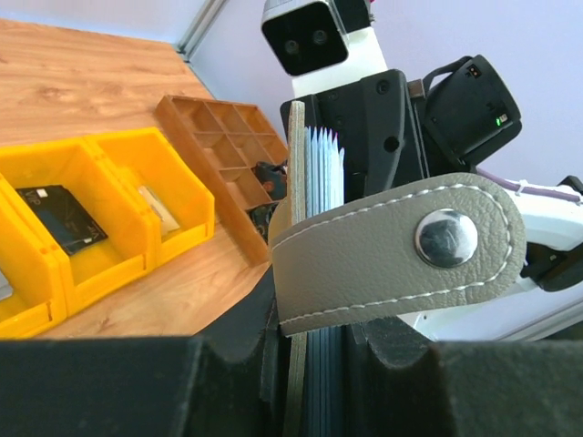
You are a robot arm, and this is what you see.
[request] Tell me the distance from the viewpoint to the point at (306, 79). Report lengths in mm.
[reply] ~238 mm
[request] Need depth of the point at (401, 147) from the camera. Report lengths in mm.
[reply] ~191 mm
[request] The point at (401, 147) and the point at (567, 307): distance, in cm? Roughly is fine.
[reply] ~80 cm
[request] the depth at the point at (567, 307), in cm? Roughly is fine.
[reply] ~76 cm
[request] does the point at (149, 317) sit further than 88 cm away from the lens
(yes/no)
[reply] no
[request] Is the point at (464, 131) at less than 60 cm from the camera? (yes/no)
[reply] yes
